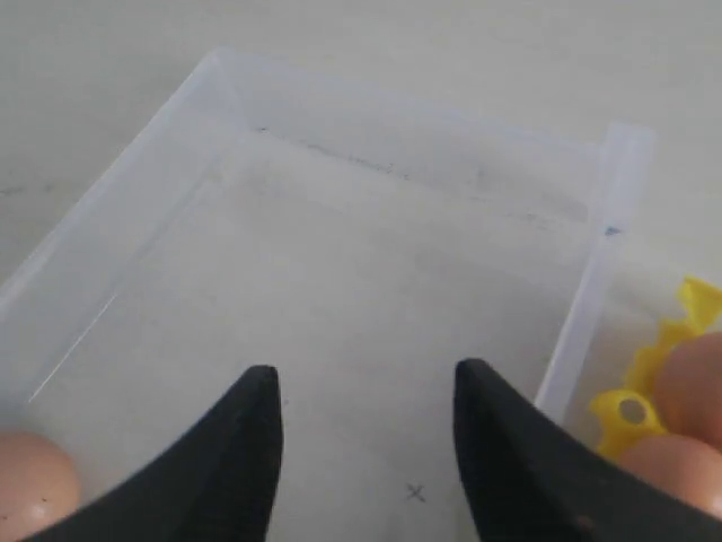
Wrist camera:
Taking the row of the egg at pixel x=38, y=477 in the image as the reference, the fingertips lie above it.
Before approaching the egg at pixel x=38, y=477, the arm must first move 140 mm to the left and 104 mm down.
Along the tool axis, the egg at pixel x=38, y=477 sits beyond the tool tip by 95 mm.
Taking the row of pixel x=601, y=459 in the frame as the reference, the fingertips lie above it.
